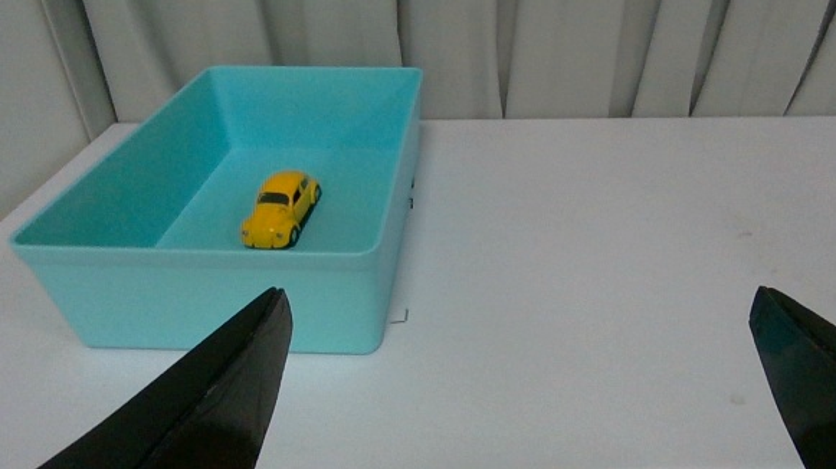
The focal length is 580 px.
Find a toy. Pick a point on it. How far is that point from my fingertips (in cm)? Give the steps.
Where the fingertips would meet: pixel (510, 290), depth ≈ 10.2 cm
Toy: pixel (289, 196), depth ≈ 49.8 cm
Ahead = object depth - fingertip depth = 49.8 - 10.2 = 39.6 cm
Right of the fingertips ≈ -15.6 cm
Down from the fingertips ≈ 0.2 cm
Straight-line distance = √(ahead² + right² + down²) = √(39.6² + (-15.6)² + 0.2²) = 42.6 cm
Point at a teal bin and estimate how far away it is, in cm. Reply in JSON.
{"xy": [104, 233], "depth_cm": 44.1}
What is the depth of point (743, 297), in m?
0.457
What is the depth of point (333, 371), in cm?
39.1
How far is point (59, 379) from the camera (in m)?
0.385
